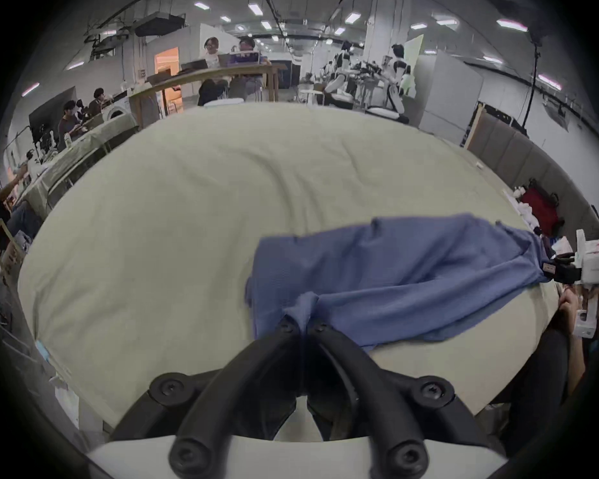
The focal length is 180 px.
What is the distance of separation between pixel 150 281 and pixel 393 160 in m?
0.48

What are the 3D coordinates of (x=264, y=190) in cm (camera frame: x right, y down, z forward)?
(-4.7, -6.5, 23.6)

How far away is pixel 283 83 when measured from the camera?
5.48 m

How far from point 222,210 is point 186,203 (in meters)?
0.06

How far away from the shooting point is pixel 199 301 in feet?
0.45

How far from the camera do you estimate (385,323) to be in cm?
13.9

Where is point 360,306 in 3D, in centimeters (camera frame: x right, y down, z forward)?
(5.1, 5.6, 14.2)

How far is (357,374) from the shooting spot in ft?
0.22

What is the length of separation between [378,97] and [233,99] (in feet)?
9.73

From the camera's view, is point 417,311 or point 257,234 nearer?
point 417,311

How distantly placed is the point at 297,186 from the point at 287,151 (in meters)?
0.13

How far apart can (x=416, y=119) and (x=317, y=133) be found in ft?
10.69

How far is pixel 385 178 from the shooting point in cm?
29.2

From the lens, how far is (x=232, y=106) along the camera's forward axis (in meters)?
0.70

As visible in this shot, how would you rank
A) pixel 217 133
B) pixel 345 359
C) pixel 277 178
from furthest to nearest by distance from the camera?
1. pixel 217 133
2. pixel 277 178
3. pixel 345 359

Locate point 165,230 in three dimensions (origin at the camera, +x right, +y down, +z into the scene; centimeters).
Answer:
(-15.8, -1.0, 17.9)

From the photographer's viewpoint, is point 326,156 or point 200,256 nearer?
point 200,256

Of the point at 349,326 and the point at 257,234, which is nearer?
the point at 349,326

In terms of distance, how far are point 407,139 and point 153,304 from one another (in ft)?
2.63

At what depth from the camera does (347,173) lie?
0.29 meters

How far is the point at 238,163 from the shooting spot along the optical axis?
0.28 metres

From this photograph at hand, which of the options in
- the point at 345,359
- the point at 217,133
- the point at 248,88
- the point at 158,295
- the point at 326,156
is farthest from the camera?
the point at 248,88

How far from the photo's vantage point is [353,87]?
2.77 meters
